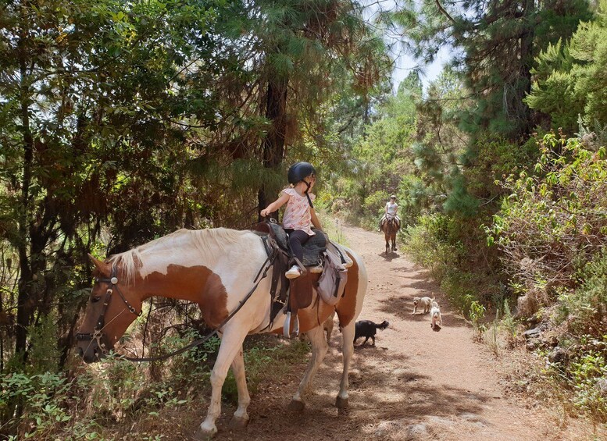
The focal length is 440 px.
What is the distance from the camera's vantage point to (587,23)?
763 centimetres

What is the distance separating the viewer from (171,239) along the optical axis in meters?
3.95

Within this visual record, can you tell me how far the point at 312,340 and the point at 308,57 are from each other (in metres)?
3.71

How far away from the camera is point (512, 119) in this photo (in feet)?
30.7

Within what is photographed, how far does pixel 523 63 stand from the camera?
9.56 metres

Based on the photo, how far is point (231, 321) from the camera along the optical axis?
3861 millimetres

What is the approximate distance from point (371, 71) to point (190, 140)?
3.07 metres

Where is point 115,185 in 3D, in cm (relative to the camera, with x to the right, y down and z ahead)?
(-254, -47, 597)

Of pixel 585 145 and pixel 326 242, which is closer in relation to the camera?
pixel 326 242

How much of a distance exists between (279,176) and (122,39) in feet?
8.32

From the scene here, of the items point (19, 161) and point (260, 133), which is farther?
point (260, 133)

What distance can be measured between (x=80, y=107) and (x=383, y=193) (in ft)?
66.7

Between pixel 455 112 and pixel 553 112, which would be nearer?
pixel 553 112

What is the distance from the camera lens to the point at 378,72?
714cm

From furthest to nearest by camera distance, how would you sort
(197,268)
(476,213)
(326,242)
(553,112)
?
(476,213) > (553,112) > (326,242) > (197,268)

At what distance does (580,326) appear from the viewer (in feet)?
17.1

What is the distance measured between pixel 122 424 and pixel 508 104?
935 cm

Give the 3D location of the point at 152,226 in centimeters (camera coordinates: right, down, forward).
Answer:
(-214, 9, 627)

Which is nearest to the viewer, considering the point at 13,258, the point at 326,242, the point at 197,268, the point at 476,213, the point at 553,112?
the point at 197,268

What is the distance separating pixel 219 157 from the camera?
636cm

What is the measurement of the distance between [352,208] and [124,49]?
22592 millimetres

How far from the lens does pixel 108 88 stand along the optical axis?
199 inches

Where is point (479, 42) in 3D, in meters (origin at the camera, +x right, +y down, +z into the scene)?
(4.00, -4.05, 10.05)
